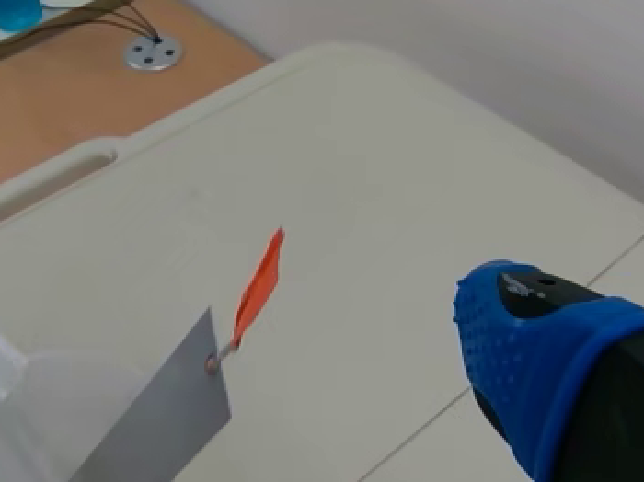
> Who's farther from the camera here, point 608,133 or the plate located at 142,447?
point 608,133
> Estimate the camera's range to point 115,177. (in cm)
45.7
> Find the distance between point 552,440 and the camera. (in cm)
9.5
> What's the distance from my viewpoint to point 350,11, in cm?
77.6
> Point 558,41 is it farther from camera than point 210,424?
yes
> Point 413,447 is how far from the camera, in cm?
35.6
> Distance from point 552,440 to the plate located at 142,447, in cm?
19.3
